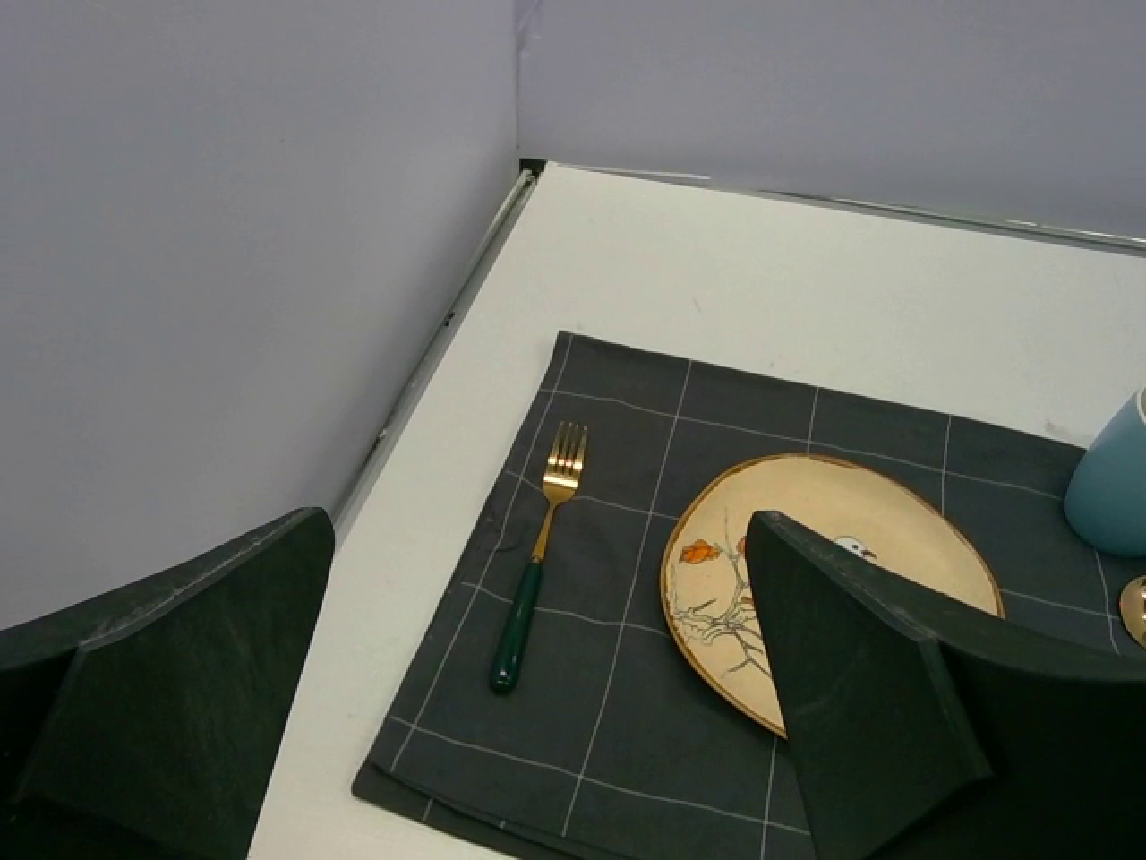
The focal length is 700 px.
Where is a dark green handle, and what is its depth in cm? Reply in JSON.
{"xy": [514, 635], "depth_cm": 41.4}
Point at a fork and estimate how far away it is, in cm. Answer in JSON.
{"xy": [566, 455], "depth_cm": 49.9}
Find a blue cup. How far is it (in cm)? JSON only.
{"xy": [1103, 502], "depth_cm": 43.5}
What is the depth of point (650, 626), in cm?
41.8
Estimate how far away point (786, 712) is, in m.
0.124
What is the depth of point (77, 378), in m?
0.285
